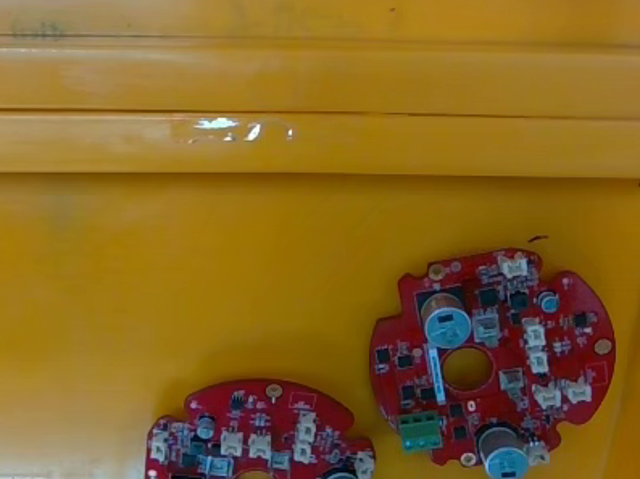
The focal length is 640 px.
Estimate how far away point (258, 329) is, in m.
0.248
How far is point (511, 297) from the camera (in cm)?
23.2
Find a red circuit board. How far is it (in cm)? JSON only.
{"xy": [216, 421], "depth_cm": 24.6}
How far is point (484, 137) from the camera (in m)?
0.162
